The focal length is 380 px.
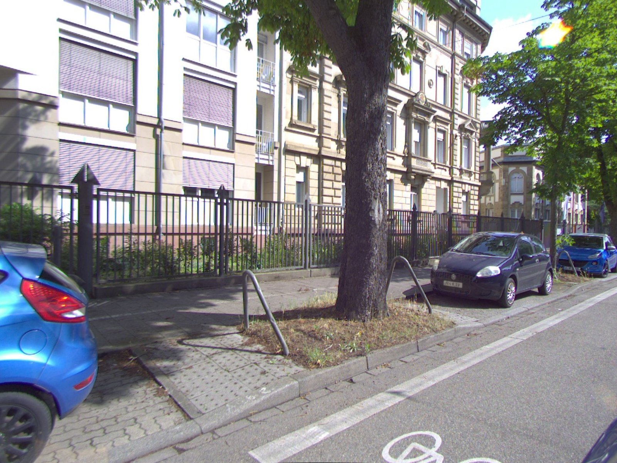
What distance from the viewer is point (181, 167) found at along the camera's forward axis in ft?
46.4

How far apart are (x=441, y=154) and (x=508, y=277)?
2052 centimetres

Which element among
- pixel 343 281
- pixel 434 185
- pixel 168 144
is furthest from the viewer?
pixel 434 185

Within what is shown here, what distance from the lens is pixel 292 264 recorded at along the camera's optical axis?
1071 centimetres

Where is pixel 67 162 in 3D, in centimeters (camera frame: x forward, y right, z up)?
(1190, -732, 201)

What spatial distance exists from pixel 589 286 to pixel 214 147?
13.2 m

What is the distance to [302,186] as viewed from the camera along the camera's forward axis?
18536mm

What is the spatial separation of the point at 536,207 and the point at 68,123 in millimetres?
39079

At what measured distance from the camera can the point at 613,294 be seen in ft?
29.9

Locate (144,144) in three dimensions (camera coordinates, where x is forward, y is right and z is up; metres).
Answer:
(13.28, -5.63, 2.88)

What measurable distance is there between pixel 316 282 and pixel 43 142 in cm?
903

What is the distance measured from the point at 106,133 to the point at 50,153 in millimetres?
1672

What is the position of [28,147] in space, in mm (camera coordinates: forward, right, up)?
(11248, -8030, 2307)

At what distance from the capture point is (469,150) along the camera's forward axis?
28.2 m

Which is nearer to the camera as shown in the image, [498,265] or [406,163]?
[498,265]

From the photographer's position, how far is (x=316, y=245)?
11129mm

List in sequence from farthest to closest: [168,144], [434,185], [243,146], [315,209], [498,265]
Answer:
[434,185]
[243,146]
[168,144]
[315,209]
[498,265]

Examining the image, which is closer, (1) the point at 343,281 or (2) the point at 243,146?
(1) the point at 343,281

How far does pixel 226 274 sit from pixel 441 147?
2179 cm

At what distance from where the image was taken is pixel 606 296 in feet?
29.0

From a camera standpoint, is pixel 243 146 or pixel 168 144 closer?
pixel 168 144

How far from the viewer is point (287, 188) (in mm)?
17343

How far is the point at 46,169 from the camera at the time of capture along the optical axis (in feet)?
37.8
